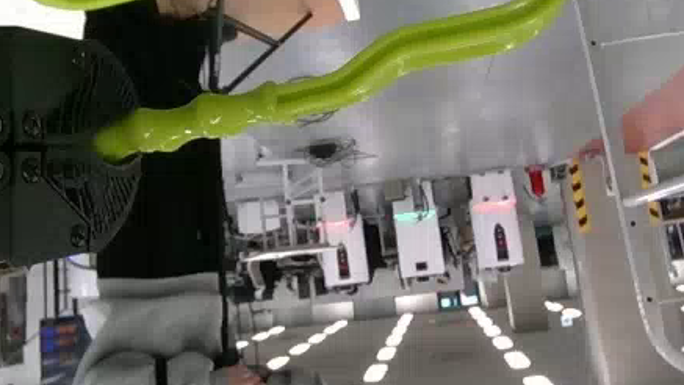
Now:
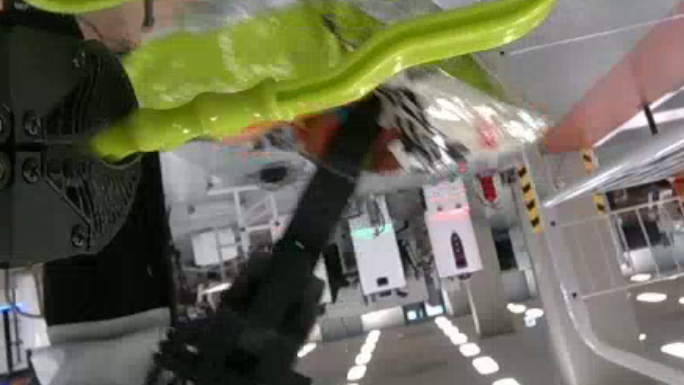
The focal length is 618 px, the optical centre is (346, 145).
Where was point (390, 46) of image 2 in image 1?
moved
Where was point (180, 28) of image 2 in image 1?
moved
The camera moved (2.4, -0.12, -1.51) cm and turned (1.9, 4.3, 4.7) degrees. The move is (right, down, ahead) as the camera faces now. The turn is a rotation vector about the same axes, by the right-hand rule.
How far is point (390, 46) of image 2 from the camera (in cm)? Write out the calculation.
Same point in image 1: it moved, so can't triangulate
Estimated depth ~ 16.7 cm
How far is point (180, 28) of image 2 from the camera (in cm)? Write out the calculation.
Same point in image 1: it moved, so can't triangulate
Estimated depth ~ 24.0 cm
